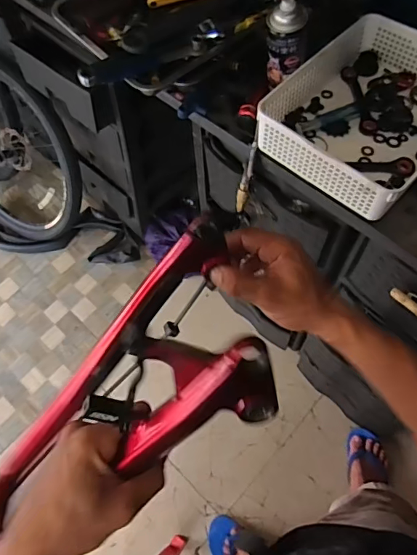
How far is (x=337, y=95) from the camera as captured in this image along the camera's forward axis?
0.80 metres

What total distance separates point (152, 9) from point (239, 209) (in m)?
0.41

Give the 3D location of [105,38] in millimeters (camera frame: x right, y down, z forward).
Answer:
(-186, -433, 796)

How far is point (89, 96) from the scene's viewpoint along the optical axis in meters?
1.06

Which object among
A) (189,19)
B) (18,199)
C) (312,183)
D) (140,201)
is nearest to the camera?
(312,183)

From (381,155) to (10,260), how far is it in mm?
1426

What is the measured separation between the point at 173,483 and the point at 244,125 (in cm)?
102.2

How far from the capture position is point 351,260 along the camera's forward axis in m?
0.89

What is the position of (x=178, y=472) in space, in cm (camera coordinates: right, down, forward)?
(-8.7, 54.9, 134.7)

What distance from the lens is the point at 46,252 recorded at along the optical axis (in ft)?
5.64

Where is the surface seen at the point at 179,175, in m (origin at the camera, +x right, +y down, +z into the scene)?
(-0.102, -0.355, 1.568)

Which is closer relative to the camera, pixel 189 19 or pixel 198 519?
pixel 189 19

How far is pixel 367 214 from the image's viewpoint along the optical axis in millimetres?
669

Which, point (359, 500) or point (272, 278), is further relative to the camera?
point (359, 500)

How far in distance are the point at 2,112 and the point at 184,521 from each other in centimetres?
138.3

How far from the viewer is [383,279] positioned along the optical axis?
81.5cm

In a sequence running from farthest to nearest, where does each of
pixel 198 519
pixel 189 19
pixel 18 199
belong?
pixel 18 199 > pixel 198 519 > pixel 189 19

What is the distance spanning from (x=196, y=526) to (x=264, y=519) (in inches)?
7.36

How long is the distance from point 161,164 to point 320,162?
3.111 feet

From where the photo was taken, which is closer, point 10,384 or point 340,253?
point 340,253

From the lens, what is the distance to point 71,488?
332 mm

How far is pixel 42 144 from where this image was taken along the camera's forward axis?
5.949 feet

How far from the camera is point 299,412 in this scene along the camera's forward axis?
4.696 ft
